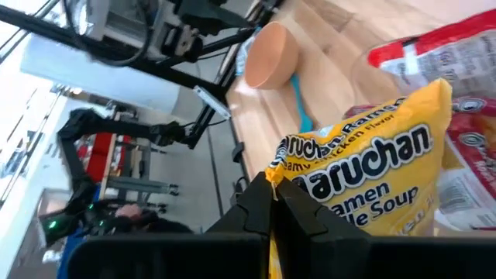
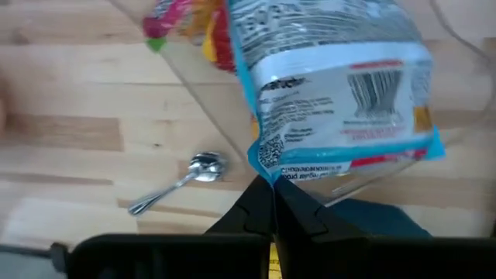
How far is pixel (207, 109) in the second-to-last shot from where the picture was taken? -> 92.6 cm.
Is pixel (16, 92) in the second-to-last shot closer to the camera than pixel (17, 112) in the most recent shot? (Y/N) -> N.
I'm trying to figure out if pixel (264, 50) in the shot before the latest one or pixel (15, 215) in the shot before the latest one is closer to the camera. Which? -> Pixel (264, 50) in the shot before the latest one.
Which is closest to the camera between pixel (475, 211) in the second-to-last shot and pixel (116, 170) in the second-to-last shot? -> Pixel (475, 211) in the second-to-last shot.
